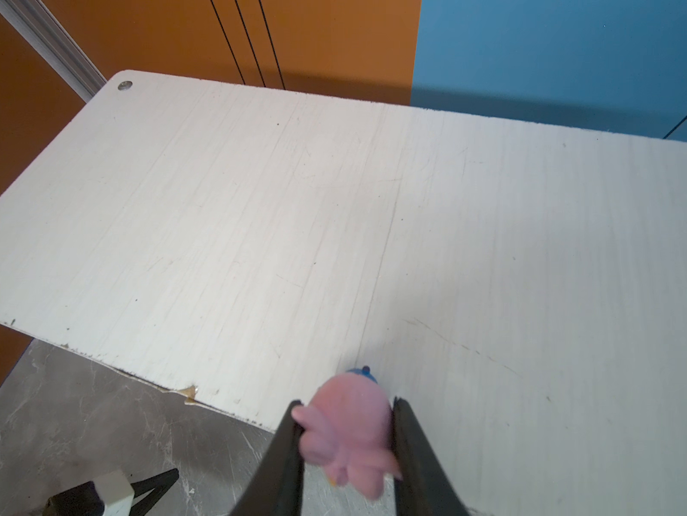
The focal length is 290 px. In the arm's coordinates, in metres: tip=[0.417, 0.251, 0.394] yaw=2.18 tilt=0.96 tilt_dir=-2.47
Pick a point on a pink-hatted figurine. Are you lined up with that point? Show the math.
Pink-hatted figurine: pixel (363, 454)
Where the gripper would land if lowered vertically: (351, 417)
Gap right in the image ≈ 0.005 m
Gap up in the image ≈ -0.008 m
Image right, in the arm's axes = (cos(yaw), sin(yaw)) = (cos(2.18), sin(2.18)) = (-0.572, 0.820)
Image up, in the arm's axes = (-sin(yaw), cos(yaw)) = (-0.820, -0.572)
Move = gap right × image right + gap up × image up = 0.005 × (-0.572, 0.820) + (-0.008) × (-0.820, -0.572) = (0.004, 0.009) m
New position = tip + move = (0.417, 0.251) + (0.004, 0.009) = (0.421, 0.260) m
Distance to move = √(0.004² + 0.009²) = 0.010 m
Lined up (within 0.02 m)? 0.010 < 0.02, so yes
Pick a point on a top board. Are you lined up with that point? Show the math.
Top board: pixel (242, 241)
Where the gripper would land if lowered vertically: (351, 417)
Gap right in the image ≈ -0.065 m
Gap up in the image ≈ 0.083 m
Image right, in the arm's axes = (cos(yaw), sin(yaw)) = (cos(2.18), sin(2.18)) = (-0.572, 0.820)
Image up, in the arm's axes = (-sin(yaw), cos(yaw)) = (-0.820, -0.572)
Move = gap right × image right + gap up × image up = -0.065 × (-0.572, 0.820) + 0.083 × (-0.820, -0.572) = (-0.031, -0.101) m
New position = tip + move = (0.417, 0.251) + (-0.031, -0.101) = (0.386, 0.150) m
Distance to move = √((-0.031)² + (-0.101)²) = 0.106 m
Lined up (within 0.02 m)? 0.106 ≥ 0.02, so no
